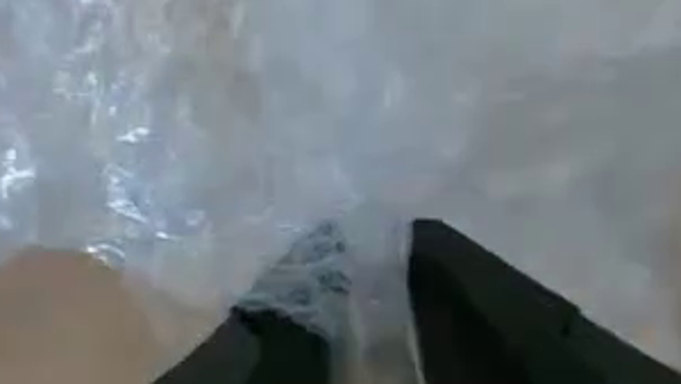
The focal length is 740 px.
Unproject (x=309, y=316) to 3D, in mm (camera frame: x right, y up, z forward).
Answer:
(-3, -12, 75)

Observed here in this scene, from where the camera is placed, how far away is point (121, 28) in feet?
0.68

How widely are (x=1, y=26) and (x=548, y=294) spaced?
0.18 metres

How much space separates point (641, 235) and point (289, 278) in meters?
0.18

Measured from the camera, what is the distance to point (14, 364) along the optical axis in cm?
19.5

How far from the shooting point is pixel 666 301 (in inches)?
9.34

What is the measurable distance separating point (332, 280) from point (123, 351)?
133 millimetres

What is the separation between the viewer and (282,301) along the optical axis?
0.08 meters

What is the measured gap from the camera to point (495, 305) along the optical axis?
0.08 meters

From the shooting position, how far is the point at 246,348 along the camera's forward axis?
68 millimetres

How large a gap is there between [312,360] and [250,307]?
0.01m

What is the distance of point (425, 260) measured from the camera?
95mm

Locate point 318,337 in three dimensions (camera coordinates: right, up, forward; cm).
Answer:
(-0.2, -1.4, 7.1)

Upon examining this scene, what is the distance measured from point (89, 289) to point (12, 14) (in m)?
0.08

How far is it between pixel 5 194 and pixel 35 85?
1.23 inches

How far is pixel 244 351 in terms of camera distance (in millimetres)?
67

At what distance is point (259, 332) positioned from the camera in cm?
7.1

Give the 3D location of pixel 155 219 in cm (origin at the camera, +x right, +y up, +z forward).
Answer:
(-5.1, -0.7, 20.3)
